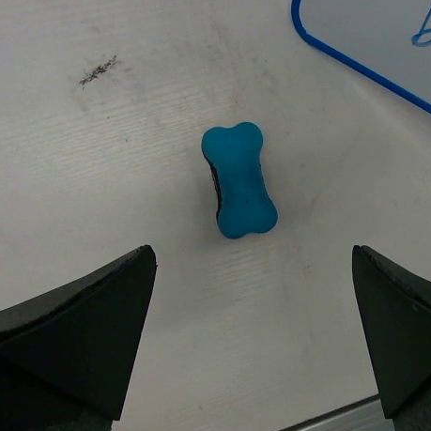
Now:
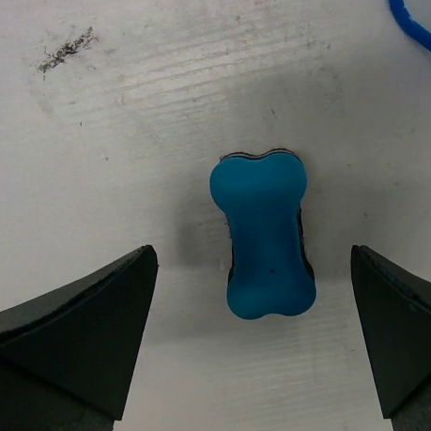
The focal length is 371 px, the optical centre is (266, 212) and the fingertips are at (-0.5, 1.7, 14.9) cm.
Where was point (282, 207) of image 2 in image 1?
[250, 157]
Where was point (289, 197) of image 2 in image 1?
[254, 150]
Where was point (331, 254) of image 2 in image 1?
[284, 194]
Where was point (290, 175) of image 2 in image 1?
[253, 135]
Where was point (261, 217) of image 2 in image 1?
[237, 163]
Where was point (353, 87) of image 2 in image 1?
[284, 84]
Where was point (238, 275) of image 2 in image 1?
[225, 206]
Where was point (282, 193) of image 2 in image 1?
[249, 148]
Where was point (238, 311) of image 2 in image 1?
[226, 232]
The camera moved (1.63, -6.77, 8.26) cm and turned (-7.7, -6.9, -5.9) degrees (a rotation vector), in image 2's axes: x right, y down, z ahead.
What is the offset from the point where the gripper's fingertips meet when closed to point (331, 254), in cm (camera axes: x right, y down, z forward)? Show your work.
In image 1: (284, 194)
Lens distortion: small
Corrected for the turn = (284, 194) rotated by (7.7, 6.9, 5.9) degrees = (334, 147)
Parallax in y = 147 - 254 = -107 px
Pixels from centre = 147 - 212 = -65 px
Depth = (focal length * move down - pixels from centre * move ahead) / parallax = (371 * (-6.77) - (-65) * 8.26) / (-107) = (-2511.67 - (-536.9)) / (-107) = -1974.77 / (-107) = 18.5 cm
Right of the camera = (x - centre x) * depth / focal length = (331 - 266) * 18.5 / 371 = 3.2 cm
Down from the camera = (y - centre y) * depth / focal length = (254 - 212) * 18.5 / 371 = 2.1 cm
Offset = (right, down, depth) - fingertips = (3.2, 2.1, 18.5) - (-0.5, 1.7, 14.9) = (3.7, 0.4, 3.6) cm
Is that point where the fingertips would close? no
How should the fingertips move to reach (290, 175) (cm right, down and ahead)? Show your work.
In image 1: (253, 135)
Lens distortion: small
Corrected for the turn = (253, 135) rotated by (7.7, 6.9, 5.9) degrees = (309, 82)
Parallax in y = 82 - 175 = -93 px
Pixels from centre = 82 - 212 = -130 px
Depth = (focal length * move down - pixels from centre * move ahead) / parallax = (371 * (-6.77) - (-130) * 8.26) / (-93) = (-2511.67 - (-1073.8)) / (-93) = -1437.87 / (-93) = 15.5 cm
Right of the camera = (x - centre x) * depth / focal length = (290 - 266) * 15.5 / 371 = 1.0 cm
Down from the camera = (y - centre y) * depth / focal length = (175 - 212) * 15.5 / 371 = -1.5 cm
Offset = (right, down, depth) - fingertips = (1.0, -1.5, 15.5) - (-0.5, 1.7, 14.9) = (1.5, -3.2, 0.6) cm
Is that point where the fingertips would close? no
